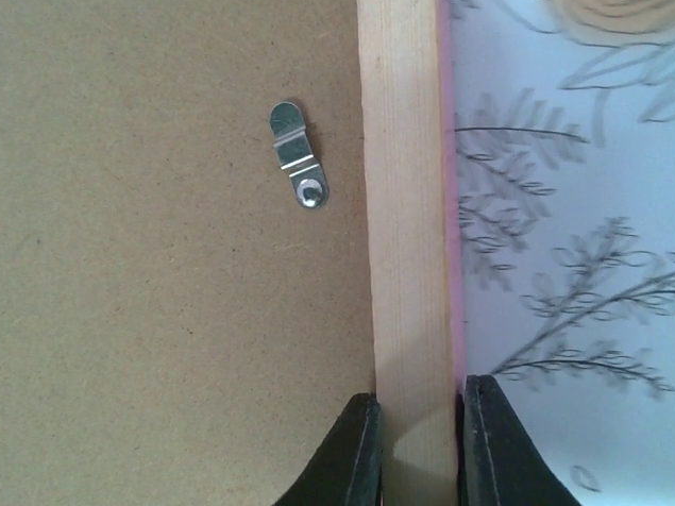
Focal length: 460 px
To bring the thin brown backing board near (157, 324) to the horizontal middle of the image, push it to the right.
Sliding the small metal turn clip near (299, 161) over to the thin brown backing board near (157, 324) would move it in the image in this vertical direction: down.
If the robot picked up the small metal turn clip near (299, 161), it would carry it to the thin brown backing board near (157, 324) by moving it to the left in the frame.
